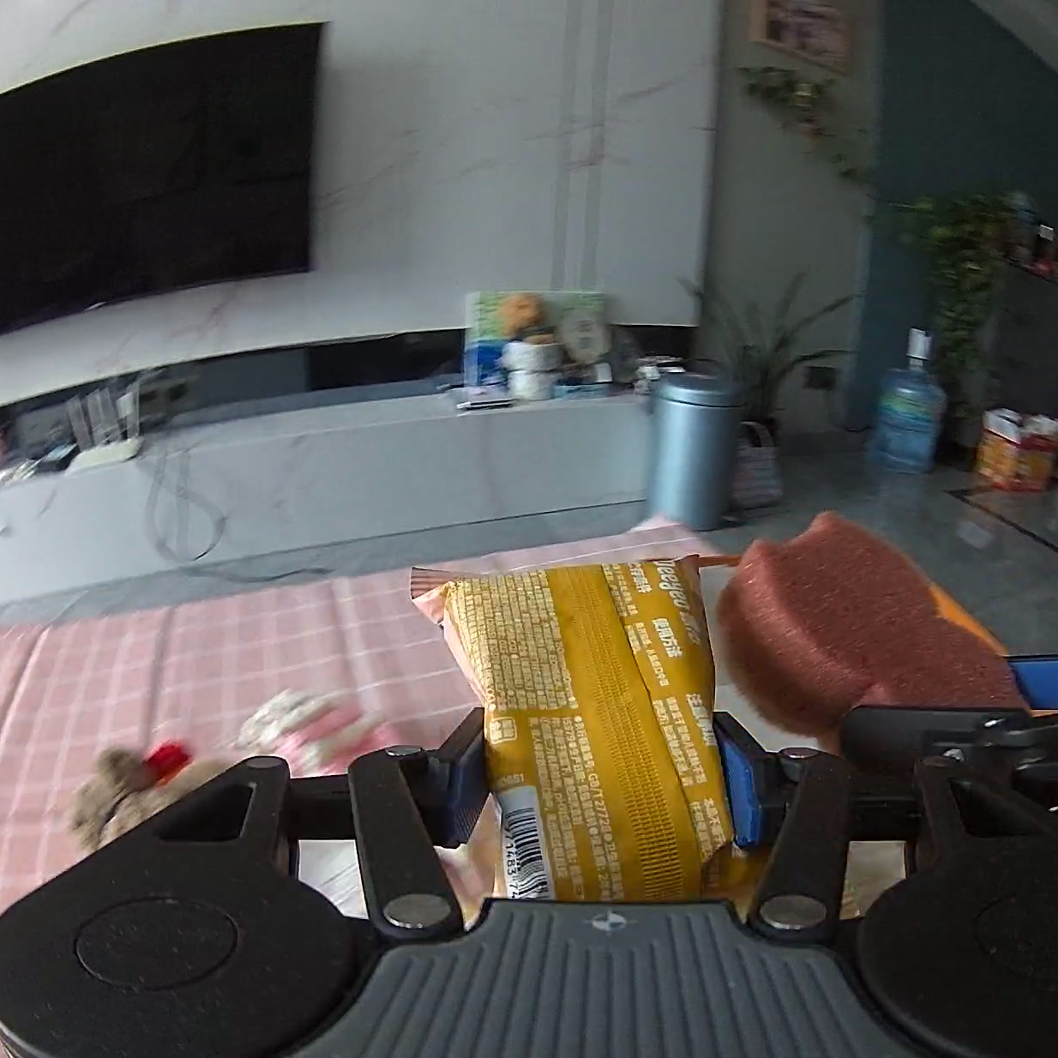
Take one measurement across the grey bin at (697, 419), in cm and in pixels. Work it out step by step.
True span ≈ 22.2 cm
Opposite edges: (654, 444), (736, 456)
Span in the image = √((736 - 654)² + (456 - 444)²) = 83 px
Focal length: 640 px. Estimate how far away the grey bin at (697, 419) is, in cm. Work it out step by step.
Depth = focal length · true span / span in the image = 640 · 22.2 / 83 = 171.2 cm
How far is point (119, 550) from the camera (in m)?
1.266
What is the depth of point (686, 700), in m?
0.127
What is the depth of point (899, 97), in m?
1.815
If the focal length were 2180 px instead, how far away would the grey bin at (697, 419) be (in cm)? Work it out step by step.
Depth = focal length · true span / span in the image = 2180 · 22.2 / 83 = 583.1 cm
